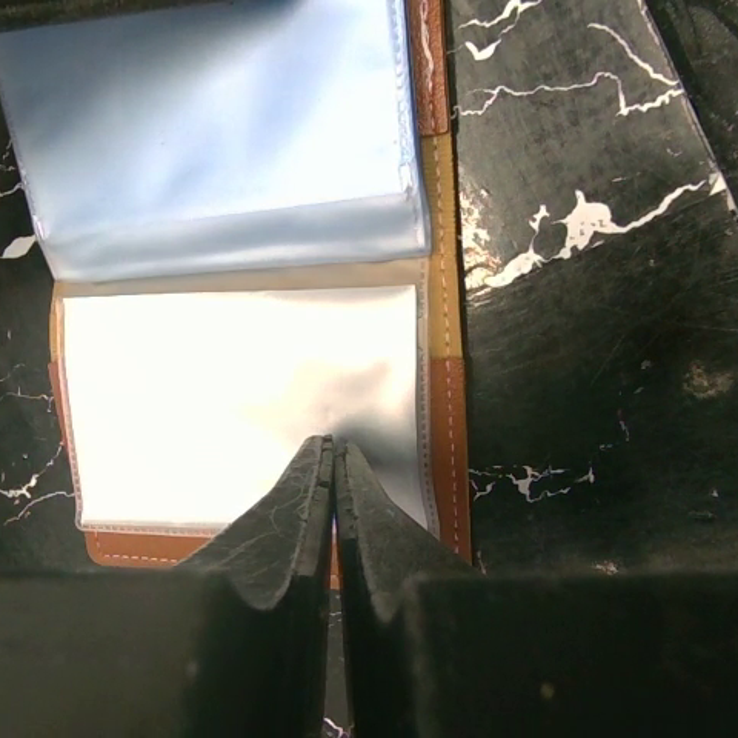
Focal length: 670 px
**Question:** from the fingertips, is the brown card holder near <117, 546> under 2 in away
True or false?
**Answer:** false

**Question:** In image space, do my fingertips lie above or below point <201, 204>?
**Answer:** below

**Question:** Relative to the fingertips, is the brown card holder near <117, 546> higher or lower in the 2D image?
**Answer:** lower

